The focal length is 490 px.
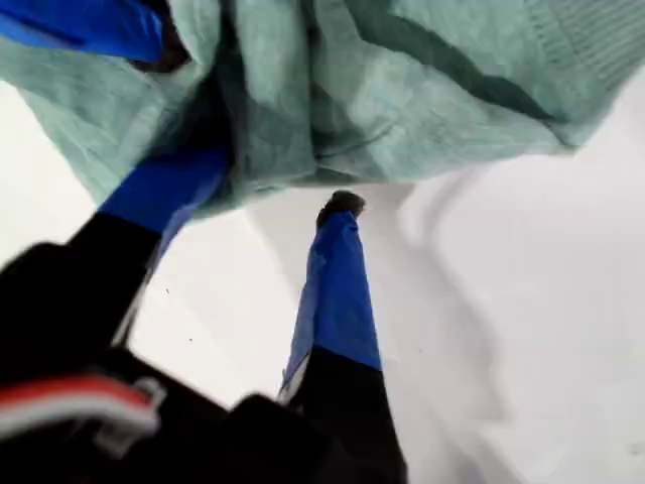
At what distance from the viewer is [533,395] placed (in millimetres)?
201

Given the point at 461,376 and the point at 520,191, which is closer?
the point at 520,191

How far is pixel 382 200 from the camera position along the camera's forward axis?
164 millimetres

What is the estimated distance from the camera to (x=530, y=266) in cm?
16.4

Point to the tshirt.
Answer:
[403, 91]

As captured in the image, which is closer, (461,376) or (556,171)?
(556,171)

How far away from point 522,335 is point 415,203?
0.067 meters

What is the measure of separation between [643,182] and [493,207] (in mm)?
40

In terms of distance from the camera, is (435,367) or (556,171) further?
(435,367)

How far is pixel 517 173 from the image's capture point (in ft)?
0.479

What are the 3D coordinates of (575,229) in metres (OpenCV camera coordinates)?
(0.078, -0.004, 0.152)

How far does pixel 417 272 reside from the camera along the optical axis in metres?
0.178

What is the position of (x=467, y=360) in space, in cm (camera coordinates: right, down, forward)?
(5.9, 4.8, 19.9)

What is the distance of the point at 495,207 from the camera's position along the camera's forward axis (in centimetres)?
15.4

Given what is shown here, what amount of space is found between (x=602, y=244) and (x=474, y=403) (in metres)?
0.095

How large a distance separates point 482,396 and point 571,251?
0.271 feet

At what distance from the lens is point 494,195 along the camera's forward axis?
0.152m

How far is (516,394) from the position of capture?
20.4cm
